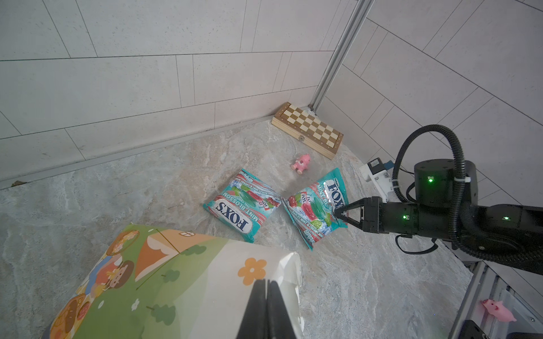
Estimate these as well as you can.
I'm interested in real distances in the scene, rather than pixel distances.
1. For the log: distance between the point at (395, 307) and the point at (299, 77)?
approx. 68.8 cm
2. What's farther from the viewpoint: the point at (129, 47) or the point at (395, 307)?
the point at (395, 307)
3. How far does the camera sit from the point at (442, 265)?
approx. 52.1 cm
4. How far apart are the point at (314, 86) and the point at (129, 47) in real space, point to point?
approx. 63.8 cm
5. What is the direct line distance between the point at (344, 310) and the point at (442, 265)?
approx. 35.5 cm
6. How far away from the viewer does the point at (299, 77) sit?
approx. 68.3 cm
